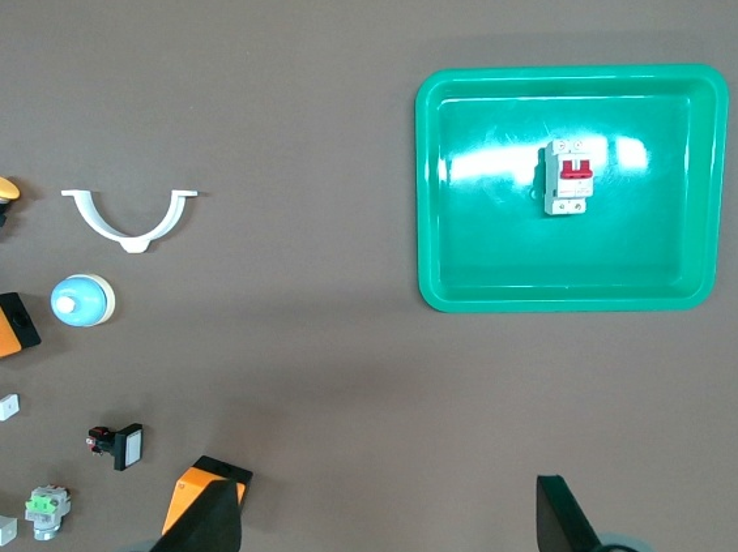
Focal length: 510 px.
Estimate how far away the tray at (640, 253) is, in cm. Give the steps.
Real size ≈ 33.2 cm
Edges: (416, 190), (721, 186)
Size in pixels = sqrt((721 - 416)^2 + (190 - 186)^2) = 305 px
Depth = focal length * real size / size in pixels = 510 * 33.2 / 305 = 55.5 cm
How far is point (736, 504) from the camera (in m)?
0.63
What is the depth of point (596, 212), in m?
0.58
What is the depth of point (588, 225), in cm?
58.2
